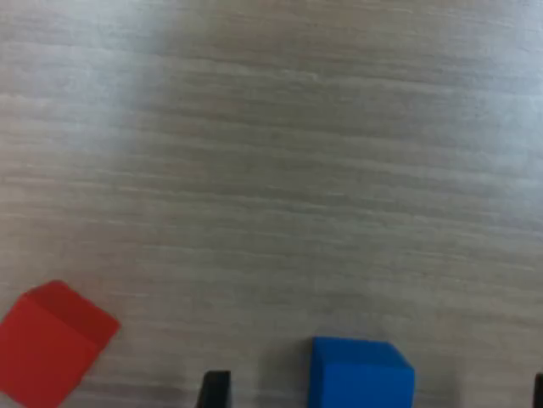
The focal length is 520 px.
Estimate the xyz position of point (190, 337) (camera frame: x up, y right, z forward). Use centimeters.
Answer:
(-4.3, -2.6, 17.0)

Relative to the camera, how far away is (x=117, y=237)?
0.17 metres

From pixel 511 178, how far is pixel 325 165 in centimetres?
6.1

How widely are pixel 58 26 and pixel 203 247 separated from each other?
0.273ft

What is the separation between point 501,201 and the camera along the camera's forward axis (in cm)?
17.1

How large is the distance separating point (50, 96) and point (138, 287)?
67mm

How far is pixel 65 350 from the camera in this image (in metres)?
0.14

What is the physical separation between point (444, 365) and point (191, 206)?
3.86 inches

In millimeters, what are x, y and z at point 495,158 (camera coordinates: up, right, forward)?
(15, 73, 171)

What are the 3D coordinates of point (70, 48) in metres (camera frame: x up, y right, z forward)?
(0.050, -0.063, 0.165)

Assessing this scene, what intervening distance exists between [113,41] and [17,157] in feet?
0.16

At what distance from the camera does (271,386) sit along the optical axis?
17.1 centimetres

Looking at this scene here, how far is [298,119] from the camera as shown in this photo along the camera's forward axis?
6.63 inches

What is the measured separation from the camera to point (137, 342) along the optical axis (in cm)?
16.9

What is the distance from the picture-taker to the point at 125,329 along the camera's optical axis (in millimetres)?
169

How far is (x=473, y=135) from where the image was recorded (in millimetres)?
170

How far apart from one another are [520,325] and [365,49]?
10.4 cm

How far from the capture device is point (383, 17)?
168mm
